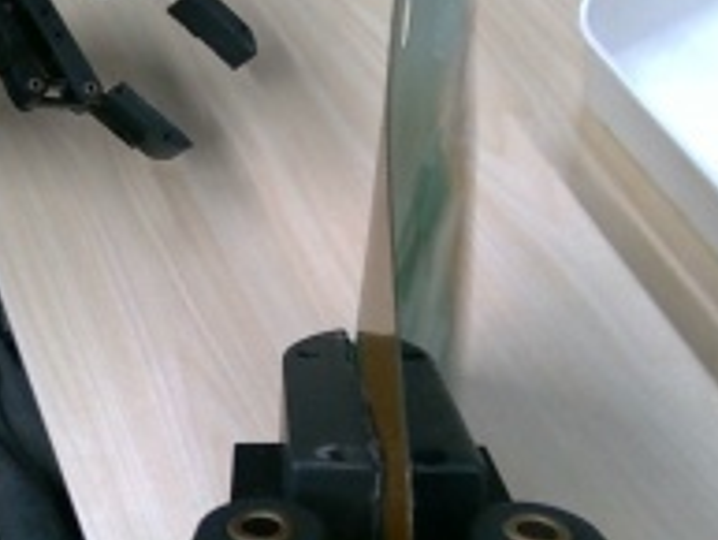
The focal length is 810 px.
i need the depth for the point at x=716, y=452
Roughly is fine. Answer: 30 centimeters
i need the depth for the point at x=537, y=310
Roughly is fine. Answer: 33 centimeters
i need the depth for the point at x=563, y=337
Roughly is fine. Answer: 33 centimeters
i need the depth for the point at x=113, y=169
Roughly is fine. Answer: 41 centimeters
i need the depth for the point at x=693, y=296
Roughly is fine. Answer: 33 centimeters
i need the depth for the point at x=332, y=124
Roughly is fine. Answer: 40 centimeters
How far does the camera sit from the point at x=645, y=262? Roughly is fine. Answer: 34 centimeters
